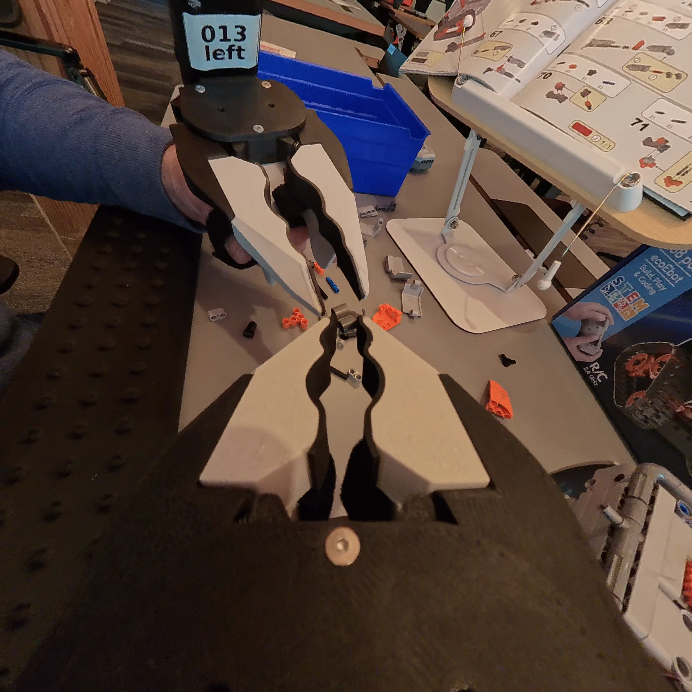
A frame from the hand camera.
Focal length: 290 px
- At what distance from the camera does the point at column 177, row 166 appear?
1: 8.9in 2: 4.4in 3: 6.3in
- 1
- What's the distance to the point at column 429, row 579 from the camera position?
1: 1.8in 2: 3.8in
- 1
- How far back from the lens is the point at column 681, row 469?
1: 16.0in 2: 25.2in 3: 10.1in 4: 39.7in
- 3
- How far off is the point at column 609, row 261 from whoever took this picture?
1: 120.1in 2: 83.7in
- 2
- Check whether the distance from the camera to the point at column 389, row 51 is below 22in.
1: Yes 2: No
- 2
- Please tell me the depth of the point at column 448, row 447 as seen from the camera.
1: 1.8in 2: 2.8in
- 2
- how far away is the point at column 461, row 112 from the camera in this shot
1: 12.3in 2: 6.4in
- 1
